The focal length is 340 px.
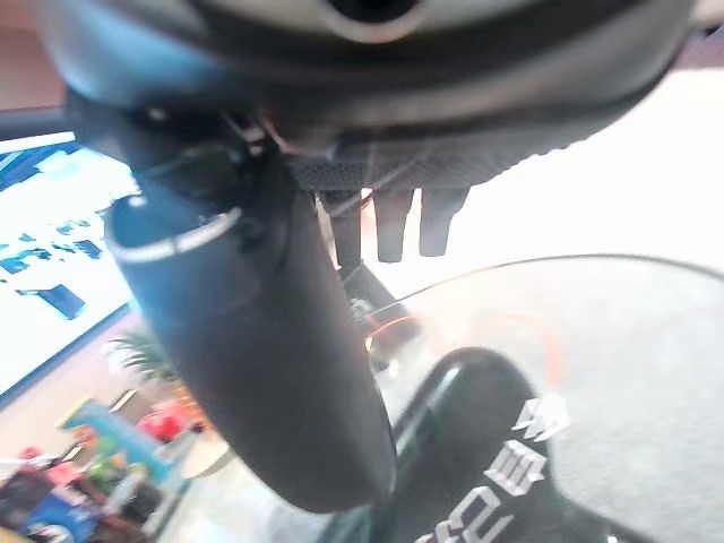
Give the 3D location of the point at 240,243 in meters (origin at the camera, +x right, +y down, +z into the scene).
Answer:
(-0.019, -0.006, 0.051)

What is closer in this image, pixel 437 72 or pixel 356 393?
pixel 437 72

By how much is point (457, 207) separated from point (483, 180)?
41mm

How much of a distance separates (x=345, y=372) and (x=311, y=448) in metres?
0.019

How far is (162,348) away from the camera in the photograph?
0.061 metres

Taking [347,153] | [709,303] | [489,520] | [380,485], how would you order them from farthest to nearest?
[709,303]
[489,520]
[380,485]
[347,153]

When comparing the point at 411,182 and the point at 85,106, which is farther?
the point at 411,182

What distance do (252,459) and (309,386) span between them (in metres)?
0.025

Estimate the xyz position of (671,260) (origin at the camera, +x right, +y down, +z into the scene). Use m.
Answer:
(0.531, -0.042, 0.579)

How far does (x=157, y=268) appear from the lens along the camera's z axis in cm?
5.1

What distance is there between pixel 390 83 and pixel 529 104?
0.021 m

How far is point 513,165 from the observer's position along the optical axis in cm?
6.4

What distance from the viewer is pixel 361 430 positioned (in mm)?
75

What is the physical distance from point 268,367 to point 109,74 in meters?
0.049

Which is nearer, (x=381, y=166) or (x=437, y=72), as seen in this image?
(x=437, y=72)

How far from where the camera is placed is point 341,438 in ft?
0.240

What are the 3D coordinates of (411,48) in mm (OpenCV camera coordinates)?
(6, -29, 42)

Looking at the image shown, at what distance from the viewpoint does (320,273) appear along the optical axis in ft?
0.211

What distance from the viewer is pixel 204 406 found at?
68mm

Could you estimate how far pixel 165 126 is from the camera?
4.8 cm

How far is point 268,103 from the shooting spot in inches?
1.89

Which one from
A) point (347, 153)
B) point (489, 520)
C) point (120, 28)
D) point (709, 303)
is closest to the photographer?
point (120, 28)

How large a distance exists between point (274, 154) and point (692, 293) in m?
0.693
